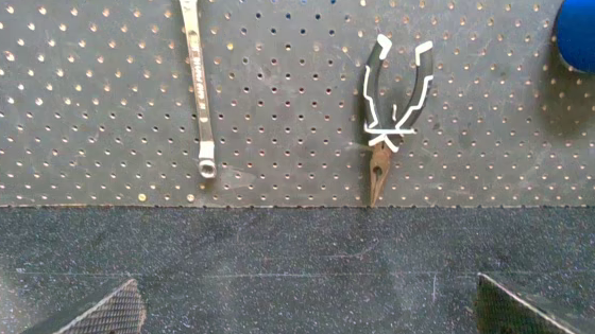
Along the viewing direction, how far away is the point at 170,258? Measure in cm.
Approximately 31.0 cm.
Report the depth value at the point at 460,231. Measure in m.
Roughly 0.350 m.
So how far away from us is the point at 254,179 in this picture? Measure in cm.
It's about 36.5 cm away.
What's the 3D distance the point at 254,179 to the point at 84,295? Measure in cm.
17.9 cm
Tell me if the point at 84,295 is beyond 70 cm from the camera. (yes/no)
No
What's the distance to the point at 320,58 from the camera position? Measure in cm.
Depth: 31.4 cm.
